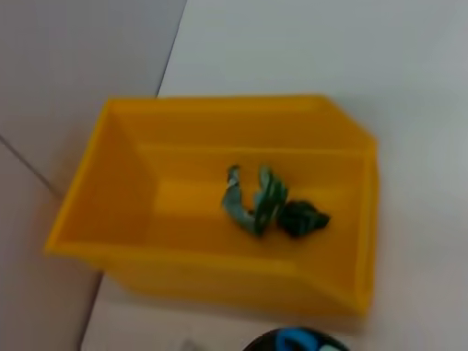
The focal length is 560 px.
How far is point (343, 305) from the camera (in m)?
0.38
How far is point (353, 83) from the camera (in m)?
0.57
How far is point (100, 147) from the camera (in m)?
0.46
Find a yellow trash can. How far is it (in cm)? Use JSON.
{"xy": [143, 216], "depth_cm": 52.4}
